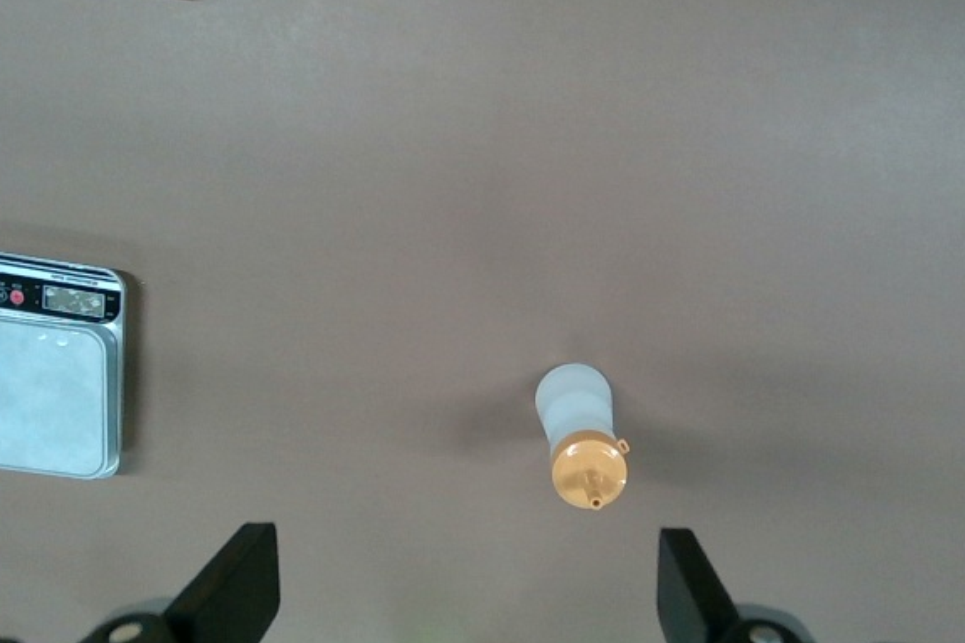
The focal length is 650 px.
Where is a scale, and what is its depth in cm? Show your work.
Position in the image: (47, 314)
Edge pixels: (50, 261), (50, 474)
Span in the image = 474 - 261 = 213 px
Physical span ≈ 19.7 cm
Distance from the camera = focal length · physical span / span in the image = 650 · 19.7 / 213 = 60.1 cm
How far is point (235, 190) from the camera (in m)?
0.58
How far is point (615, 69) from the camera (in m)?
0.55
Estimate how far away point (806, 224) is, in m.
0.58
